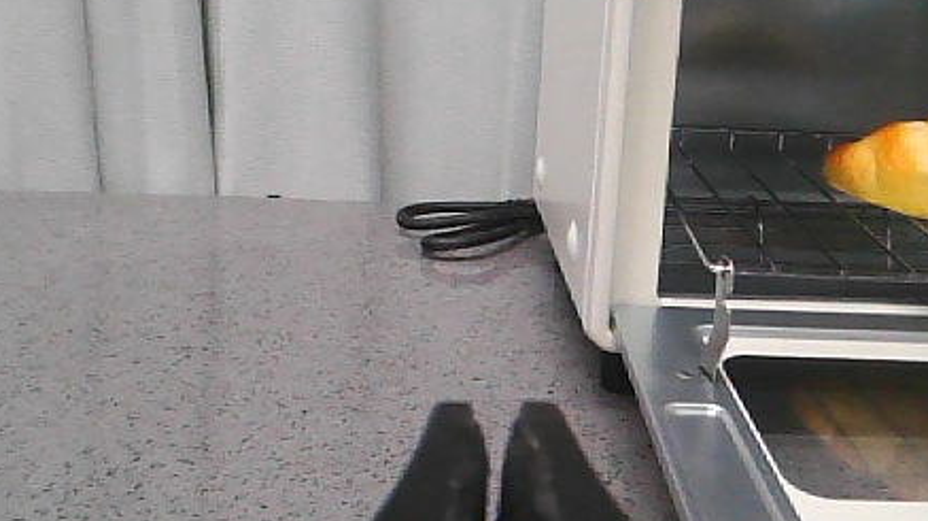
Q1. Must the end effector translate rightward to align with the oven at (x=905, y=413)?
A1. Yes

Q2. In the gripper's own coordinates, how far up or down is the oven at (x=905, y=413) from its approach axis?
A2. 6.3 in down

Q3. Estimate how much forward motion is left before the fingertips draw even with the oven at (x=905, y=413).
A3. 10.1 in

